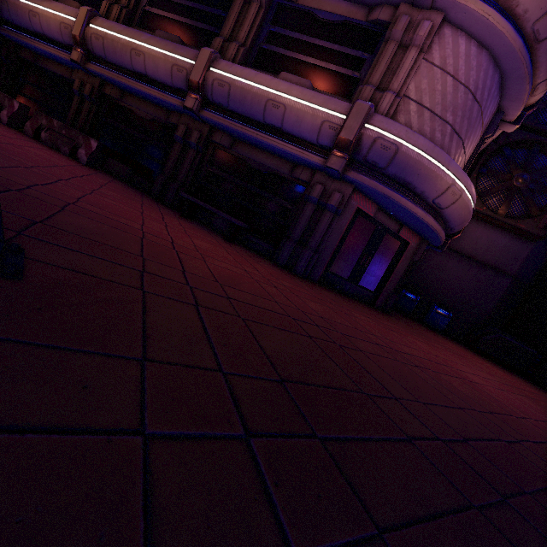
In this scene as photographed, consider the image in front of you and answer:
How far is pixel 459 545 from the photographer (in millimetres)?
1202

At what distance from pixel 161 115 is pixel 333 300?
878cm

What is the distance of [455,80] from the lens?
24.2ft

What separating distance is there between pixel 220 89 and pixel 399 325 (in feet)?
28.6

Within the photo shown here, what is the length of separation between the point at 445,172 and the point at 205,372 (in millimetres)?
7917

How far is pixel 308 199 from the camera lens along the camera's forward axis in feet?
26.0

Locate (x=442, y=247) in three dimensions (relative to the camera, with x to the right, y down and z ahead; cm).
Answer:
(609, -94, 986)

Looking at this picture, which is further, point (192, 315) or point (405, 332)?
point (405, 332)

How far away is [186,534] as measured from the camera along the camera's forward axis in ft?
2.52

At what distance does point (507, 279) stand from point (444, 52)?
11312 millimetres

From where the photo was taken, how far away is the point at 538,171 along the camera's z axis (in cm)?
1255

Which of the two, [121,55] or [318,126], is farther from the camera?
[121,55]

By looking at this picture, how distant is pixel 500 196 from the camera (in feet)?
43.3

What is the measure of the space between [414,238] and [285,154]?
5308 millimetres

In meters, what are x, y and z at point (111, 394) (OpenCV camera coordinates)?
(-0.64, 0.48, 1.09)

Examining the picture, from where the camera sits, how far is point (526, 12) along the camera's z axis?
6598 millimetres

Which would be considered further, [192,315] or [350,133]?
[350,133]

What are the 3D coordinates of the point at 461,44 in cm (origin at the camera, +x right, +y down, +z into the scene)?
(497, -602, 721)

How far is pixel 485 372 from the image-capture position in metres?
7.54

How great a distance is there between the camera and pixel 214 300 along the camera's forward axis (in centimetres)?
267

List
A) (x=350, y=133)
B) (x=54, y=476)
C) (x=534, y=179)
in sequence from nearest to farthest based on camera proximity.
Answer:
(x=54, y=476), (x=350, y=133), (x=534, y=179)

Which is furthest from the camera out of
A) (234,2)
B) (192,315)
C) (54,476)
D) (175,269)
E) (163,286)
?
(234,2)

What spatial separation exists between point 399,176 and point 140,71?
28.7ft
